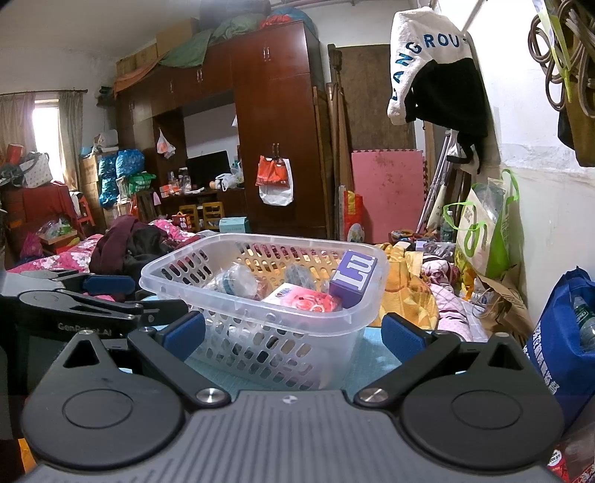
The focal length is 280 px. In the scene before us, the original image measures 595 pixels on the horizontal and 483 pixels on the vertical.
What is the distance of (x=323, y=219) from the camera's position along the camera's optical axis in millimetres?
2493

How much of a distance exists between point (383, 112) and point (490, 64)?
1.831m

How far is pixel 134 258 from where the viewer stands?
108.9 cm

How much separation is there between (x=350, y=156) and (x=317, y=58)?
1.081 metres

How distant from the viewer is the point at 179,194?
2.947 metres

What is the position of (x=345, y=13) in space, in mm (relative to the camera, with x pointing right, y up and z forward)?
(552, 2562, 2172)

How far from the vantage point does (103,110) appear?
2920 mm

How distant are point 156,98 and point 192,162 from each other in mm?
951

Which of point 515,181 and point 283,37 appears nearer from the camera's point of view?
point 515,181

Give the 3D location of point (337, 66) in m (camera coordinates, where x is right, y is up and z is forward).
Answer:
(0.442, 1.896, 2.419)

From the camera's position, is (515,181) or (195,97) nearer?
(515,181)

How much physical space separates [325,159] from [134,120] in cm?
247.9

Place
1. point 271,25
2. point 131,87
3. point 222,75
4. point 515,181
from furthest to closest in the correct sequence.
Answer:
1. point 131,87
2. point 222,75
3. point 271,25
4. point 515,181

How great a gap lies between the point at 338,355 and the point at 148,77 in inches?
144.10

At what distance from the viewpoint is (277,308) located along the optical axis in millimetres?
227

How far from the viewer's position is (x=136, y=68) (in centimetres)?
258.9

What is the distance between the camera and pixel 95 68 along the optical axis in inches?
100.89

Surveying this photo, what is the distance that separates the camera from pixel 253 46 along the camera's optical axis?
2122 millimetres

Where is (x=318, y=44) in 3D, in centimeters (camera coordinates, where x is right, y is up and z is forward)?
(24.0, 211.1, 230.1)

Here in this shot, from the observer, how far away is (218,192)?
277.6cm

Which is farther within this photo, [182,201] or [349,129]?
[182,201]

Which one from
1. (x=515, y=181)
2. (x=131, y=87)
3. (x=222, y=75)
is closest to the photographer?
(x=515, y=181)

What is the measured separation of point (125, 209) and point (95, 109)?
177.1 centimetres
